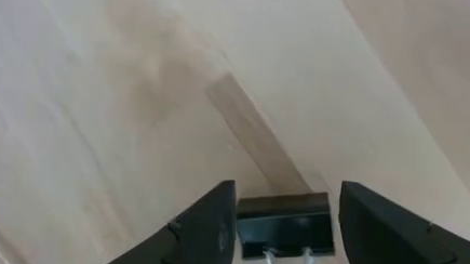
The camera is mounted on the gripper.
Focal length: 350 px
gap between jaw tips and the small black binder clip seen at (x=284, y=226)? Use millimeters.
Answer: 10mm
